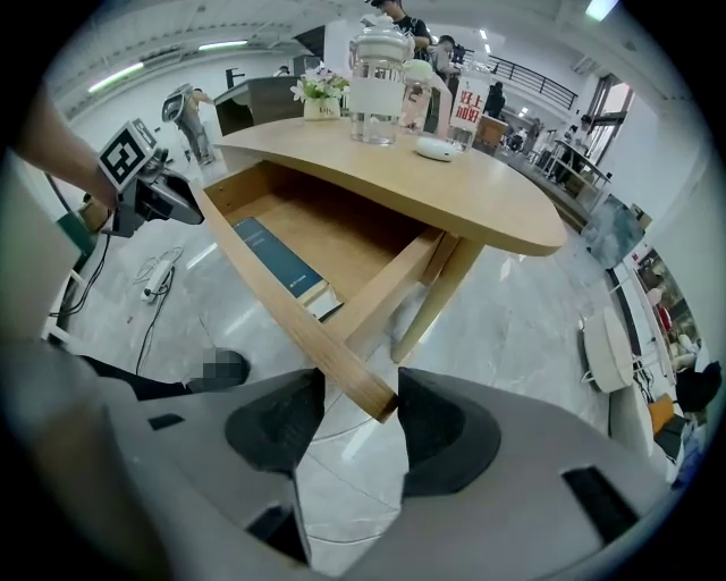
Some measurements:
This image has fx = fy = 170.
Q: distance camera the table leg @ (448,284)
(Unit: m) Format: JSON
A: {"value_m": 0.230}
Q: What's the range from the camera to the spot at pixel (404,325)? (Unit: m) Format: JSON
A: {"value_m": 0.549}
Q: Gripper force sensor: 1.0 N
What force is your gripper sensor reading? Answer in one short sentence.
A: My gripper force sensor reads 1.0 N.
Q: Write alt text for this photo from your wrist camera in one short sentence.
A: A gripper reaches toward the open drawer of a wooden table in a busy indoor workspace.
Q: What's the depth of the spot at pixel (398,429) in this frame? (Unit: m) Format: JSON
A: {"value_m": 0.383}
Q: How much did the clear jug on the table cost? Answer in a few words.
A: Can't tell from the photo.
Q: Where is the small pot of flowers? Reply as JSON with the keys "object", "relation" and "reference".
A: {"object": "pot of flowers", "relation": "on", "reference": "wooden table"}
